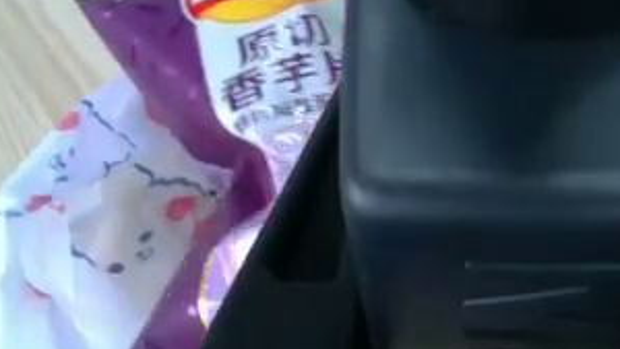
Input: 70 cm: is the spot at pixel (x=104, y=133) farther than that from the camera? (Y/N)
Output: N.
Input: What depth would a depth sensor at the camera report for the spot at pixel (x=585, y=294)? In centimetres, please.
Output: Approximately 6.3 cm.
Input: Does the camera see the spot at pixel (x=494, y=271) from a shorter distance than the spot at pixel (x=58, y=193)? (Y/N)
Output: Y.
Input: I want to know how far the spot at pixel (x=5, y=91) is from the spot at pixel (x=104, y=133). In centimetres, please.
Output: Approximately 23.0 cm.
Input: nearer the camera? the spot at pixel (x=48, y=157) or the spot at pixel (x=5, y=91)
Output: The spot at pixel (x=48, y=157).
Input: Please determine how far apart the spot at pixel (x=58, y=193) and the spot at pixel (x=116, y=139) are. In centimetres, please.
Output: Approximately 3.3 cm.
